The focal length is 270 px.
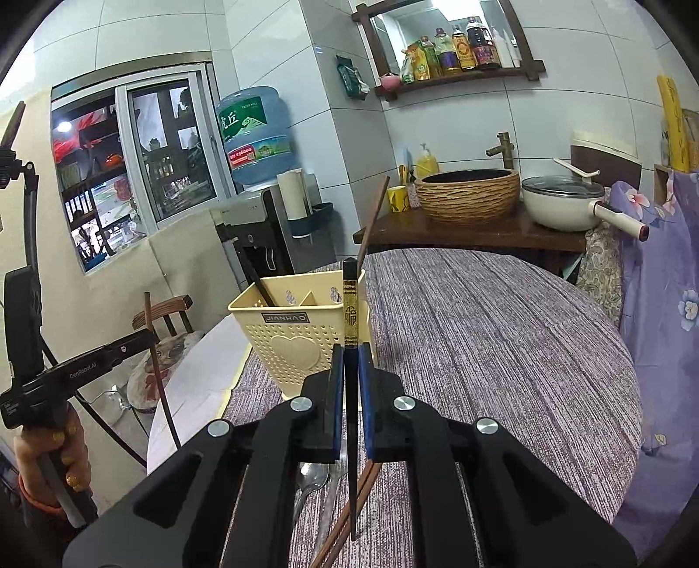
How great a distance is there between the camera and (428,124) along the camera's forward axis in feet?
3.316

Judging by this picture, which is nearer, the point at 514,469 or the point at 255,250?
the point at 514,469

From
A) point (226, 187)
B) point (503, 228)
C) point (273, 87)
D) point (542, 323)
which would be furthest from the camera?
point (226, 187)

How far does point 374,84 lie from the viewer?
101.0 centimetres

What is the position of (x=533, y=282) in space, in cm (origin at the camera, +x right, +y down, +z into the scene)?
(34.8, -0.1, 42.3)

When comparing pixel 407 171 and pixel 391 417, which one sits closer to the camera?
pixel 391 417

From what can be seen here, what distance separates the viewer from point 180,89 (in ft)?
2.645

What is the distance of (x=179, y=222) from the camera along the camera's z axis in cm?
90.3

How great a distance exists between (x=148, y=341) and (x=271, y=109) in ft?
3.106

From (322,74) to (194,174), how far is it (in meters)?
0.691

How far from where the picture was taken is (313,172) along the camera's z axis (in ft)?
3.320

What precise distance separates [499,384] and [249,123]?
1.017m

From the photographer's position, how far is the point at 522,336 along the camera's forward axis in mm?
321

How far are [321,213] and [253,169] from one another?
31.1cm

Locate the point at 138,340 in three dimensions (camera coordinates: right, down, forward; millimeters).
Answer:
(-188, 51, 182)

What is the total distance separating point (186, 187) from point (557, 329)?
51.36 inches

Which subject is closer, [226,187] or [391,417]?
[391,417]

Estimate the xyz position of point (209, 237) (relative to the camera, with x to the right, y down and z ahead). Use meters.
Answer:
(-0.589, -0.190, 1.019)

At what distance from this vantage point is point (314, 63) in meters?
0.740

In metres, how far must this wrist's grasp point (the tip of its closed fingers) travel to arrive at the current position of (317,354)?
0.142

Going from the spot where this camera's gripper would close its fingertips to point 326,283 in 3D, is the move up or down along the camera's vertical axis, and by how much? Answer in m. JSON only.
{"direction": "up", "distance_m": 0.035}

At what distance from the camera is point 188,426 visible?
304 millimetres

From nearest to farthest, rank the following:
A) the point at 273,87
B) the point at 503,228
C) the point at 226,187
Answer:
the point at 503,228 → the point at 273,87 → the point at 226,187

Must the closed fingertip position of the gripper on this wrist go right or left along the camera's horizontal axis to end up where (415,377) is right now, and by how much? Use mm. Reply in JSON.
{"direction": "right", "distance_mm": 83}

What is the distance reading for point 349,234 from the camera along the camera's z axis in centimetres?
106.9

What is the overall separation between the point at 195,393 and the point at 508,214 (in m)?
0.969

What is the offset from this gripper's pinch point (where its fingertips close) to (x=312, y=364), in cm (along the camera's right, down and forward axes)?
(-4.0, 5.0, 14.5)
